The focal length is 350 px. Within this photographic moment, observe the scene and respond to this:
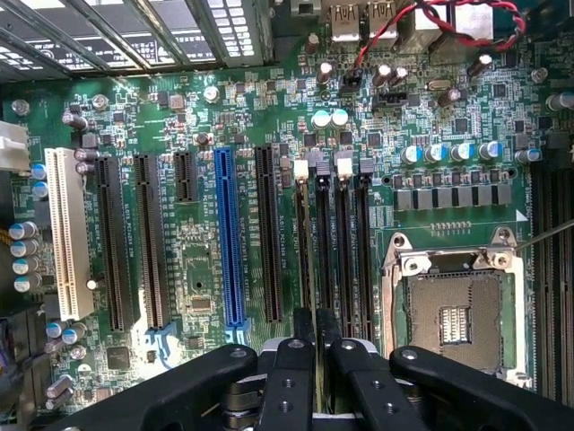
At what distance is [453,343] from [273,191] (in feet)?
0.416

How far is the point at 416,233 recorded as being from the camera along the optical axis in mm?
188

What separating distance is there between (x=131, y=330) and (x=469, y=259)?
0.613 feet

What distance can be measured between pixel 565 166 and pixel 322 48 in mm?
137

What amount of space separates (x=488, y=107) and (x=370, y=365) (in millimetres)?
156

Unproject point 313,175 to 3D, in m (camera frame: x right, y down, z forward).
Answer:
(0.014, -0.023, 0.184)

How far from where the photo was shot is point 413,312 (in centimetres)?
18.9

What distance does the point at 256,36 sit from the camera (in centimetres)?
15.2

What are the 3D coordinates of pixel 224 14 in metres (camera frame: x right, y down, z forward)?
(-0.023, -0.077, 0.132)

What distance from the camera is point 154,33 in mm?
147

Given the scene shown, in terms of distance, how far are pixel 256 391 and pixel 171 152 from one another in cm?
13.3

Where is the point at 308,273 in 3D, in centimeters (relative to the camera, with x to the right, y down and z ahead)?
(1.2, 2.9, 18.8)

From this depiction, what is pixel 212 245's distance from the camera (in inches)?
7.47

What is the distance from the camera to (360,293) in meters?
0.188

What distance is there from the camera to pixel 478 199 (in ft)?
0.596

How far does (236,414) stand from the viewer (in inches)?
3.78

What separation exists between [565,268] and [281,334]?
0.514 feet

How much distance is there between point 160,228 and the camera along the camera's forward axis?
7.40 inches
